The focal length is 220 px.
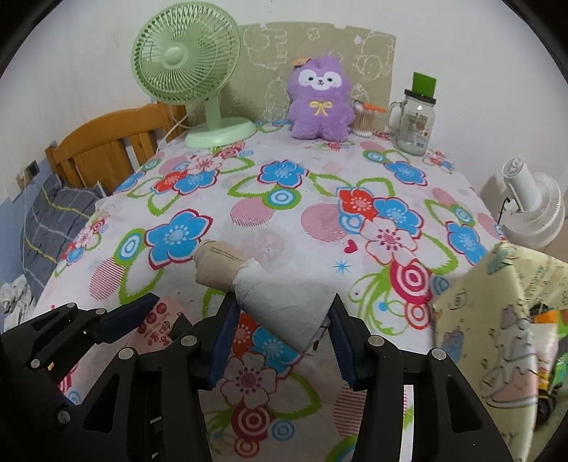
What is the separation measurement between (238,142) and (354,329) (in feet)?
1.403

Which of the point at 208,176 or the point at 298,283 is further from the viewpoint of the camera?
the point at 208,176

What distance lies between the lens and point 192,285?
18.9cm

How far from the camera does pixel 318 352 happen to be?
147mm

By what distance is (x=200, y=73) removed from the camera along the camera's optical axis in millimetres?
265

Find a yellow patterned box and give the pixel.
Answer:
(497, 337)

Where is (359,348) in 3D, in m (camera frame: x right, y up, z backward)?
(0.029, -0.039, -0.072)

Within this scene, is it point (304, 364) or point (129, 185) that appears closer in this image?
point (304, 364)

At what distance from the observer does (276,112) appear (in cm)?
50.3

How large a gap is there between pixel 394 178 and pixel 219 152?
1.048 ft

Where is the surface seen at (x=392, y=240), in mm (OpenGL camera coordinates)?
(119, 4, -217)

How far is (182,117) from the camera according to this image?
0.505m

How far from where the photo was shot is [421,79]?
27.0 cm

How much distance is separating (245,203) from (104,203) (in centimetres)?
28.0

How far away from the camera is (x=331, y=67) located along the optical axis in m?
0.358

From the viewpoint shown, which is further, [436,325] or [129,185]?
[129,185]

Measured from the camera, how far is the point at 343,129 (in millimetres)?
390

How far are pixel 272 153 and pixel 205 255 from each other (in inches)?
11.67
